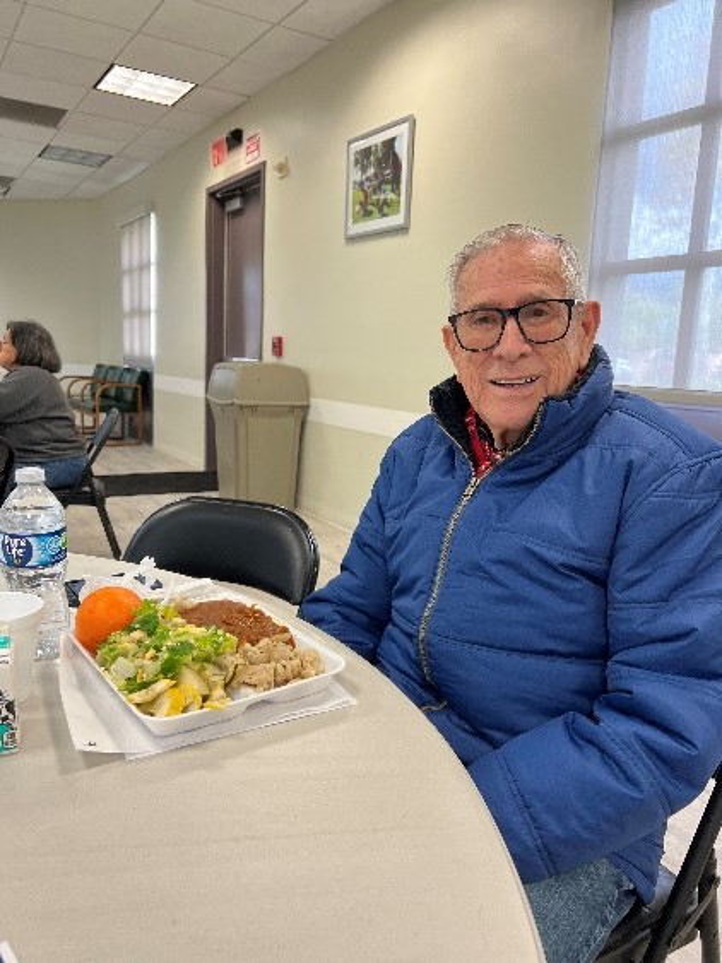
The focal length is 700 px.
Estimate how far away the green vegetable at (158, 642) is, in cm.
79.0
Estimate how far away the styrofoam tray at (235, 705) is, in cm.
77.3
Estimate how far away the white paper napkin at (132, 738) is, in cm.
75.9
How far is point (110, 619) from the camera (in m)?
0.88
